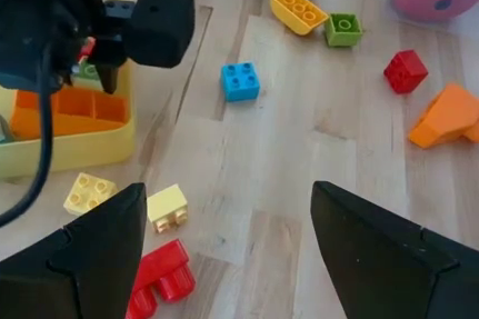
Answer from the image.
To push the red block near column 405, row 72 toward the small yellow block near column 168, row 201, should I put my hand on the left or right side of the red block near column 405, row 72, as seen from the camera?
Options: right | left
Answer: right
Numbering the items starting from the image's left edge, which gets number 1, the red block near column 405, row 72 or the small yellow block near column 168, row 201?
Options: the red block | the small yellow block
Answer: the small yellow block
